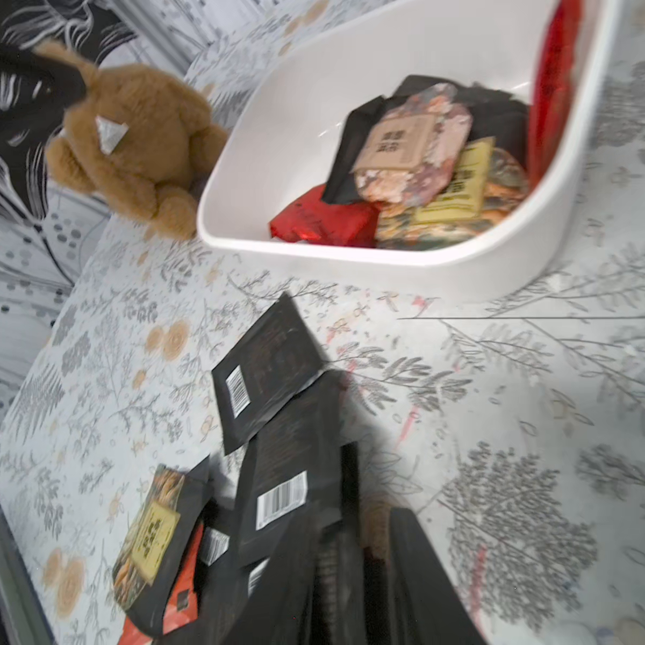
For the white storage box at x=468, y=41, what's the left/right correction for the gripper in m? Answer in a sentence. It comes to 0.069m right.
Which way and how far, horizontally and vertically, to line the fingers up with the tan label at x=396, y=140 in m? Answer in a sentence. I'd say 0.025m right and 0.083m up.
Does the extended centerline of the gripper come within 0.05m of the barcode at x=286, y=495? Nope
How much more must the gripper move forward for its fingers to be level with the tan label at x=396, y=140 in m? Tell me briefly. 0.174m along the approach axis.
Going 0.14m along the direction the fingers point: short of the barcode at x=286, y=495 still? Nope
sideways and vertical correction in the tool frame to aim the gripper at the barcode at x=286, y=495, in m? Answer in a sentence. Move the gripper 0.034m left and 0.068m down.
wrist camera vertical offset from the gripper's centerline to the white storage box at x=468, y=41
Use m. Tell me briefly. 0.132m up relative to the gripper axis.
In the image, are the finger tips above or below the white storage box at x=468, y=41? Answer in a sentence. In the image, the finger tips are below the white storage box at x=468, y=41.
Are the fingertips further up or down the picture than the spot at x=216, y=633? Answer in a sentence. The fingertips are further up in the picture.
